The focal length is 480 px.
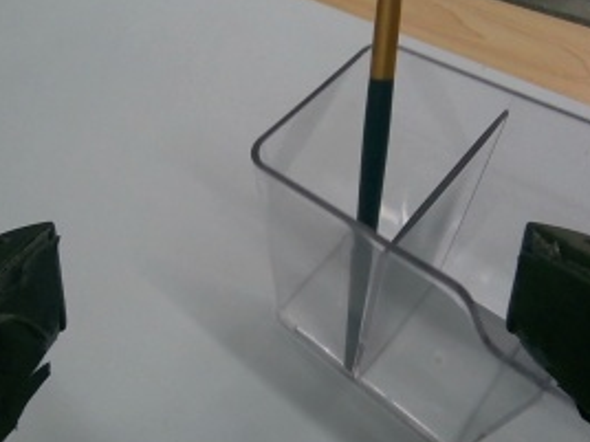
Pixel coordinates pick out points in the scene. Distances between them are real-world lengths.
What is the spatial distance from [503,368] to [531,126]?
66 millimetres

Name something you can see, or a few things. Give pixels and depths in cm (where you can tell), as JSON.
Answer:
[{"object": "thin brush", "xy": [373, 122], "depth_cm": 14.9}, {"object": "clear plastic holder", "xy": [434, 286]}]

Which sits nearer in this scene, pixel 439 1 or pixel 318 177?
pixel 318 177

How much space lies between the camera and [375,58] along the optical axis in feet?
0.464

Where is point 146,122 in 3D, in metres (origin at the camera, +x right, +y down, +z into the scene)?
(-0.090, -0.060, 0.280)

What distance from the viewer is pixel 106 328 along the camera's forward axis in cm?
20.5

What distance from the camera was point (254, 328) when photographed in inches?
8.03

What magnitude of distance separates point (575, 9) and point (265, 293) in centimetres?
155.9

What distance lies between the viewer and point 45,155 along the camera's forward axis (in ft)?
0.875

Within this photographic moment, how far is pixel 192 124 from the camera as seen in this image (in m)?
0.277

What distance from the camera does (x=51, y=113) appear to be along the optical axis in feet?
0.942

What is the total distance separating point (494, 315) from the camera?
8.10 inches

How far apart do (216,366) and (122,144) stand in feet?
0.477

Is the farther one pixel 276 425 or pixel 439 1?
pixel 439 1

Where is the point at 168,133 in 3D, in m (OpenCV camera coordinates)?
(-0.074, -0.052, 0.273)

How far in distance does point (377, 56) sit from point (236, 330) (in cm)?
12.4

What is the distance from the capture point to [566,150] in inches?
5.37

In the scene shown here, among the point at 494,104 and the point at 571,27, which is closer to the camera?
the point at 494,104
